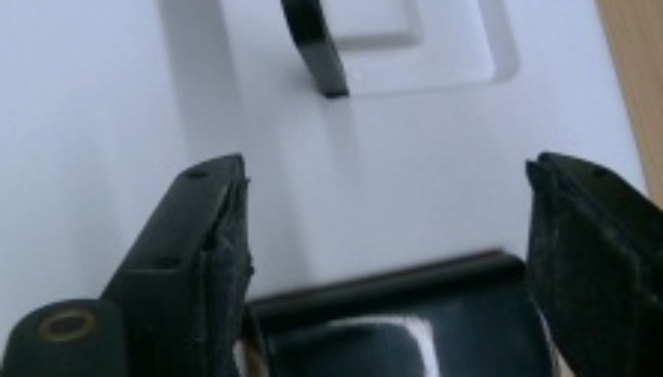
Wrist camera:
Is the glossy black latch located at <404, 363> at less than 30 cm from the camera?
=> yep
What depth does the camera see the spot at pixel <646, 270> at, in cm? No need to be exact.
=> Close to 7 cm.
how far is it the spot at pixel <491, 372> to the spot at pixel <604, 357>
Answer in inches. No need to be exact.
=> Around 3 in.
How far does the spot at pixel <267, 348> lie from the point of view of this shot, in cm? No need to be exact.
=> Looks like 14 cm.
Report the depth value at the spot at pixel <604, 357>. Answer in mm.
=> Looks like 82 mm.
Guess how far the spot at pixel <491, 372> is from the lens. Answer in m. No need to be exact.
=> It's roughly 0.15 m from the lens.
